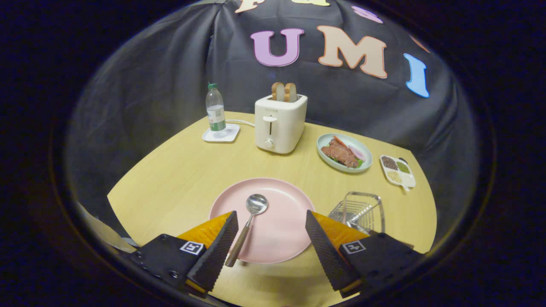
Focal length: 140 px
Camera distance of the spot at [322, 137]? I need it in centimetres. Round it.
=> 48 centimetres
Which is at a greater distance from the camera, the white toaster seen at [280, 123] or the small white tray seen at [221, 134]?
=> The small white tray
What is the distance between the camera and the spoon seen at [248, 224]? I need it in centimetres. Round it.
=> 23 centimetres
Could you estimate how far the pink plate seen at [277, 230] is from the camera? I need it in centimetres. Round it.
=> 24 centimetres
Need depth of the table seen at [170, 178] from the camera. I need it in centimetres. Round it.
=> 32 centimetres
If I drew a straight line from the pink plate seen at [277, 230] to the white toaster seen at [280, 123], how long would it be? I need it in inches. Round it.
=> 11 inches
